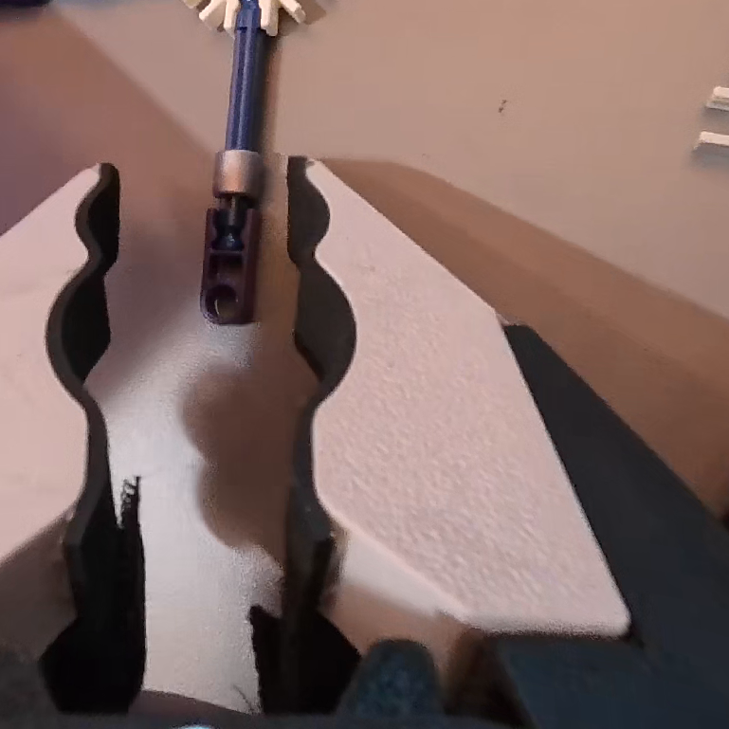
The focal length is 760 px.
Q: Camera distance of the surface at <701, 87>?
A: 140 millimetres
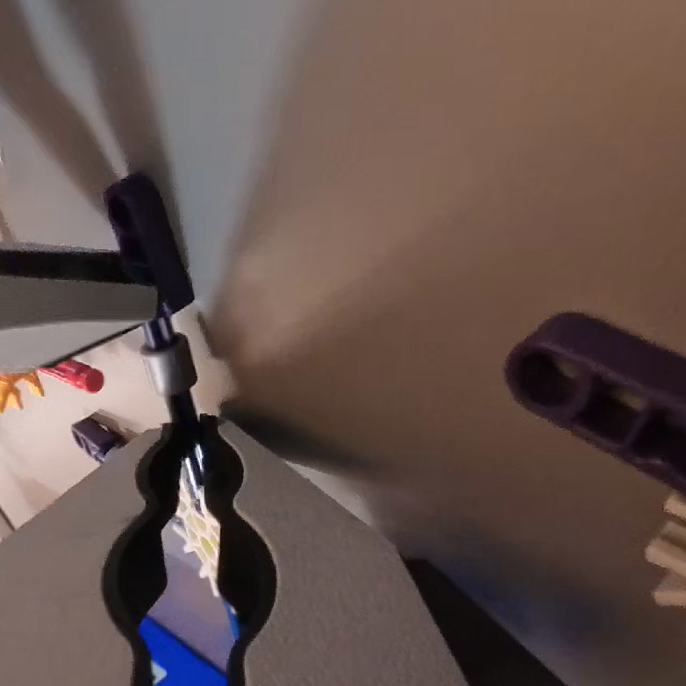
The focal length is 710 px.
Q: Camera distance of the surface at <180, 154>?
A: 114 millimetres
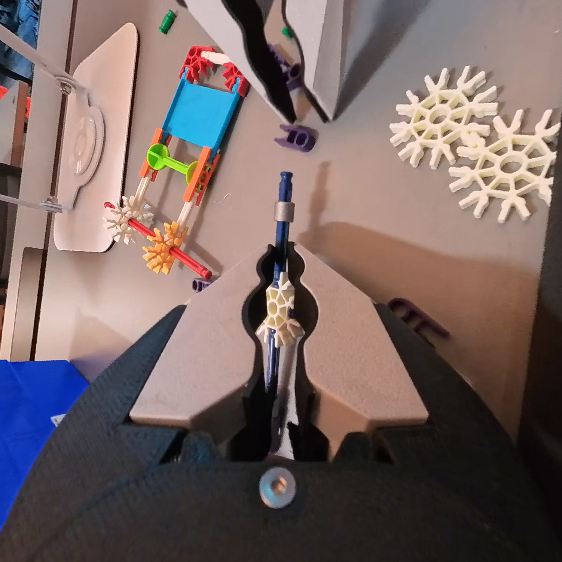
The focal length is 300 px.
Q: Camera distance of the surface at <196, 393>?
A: 69 millimetres
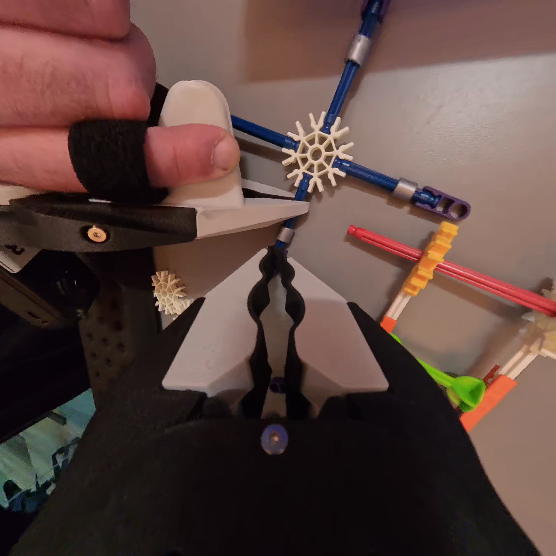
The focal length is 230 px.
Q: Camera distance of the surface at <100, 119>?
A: 76 millimetres
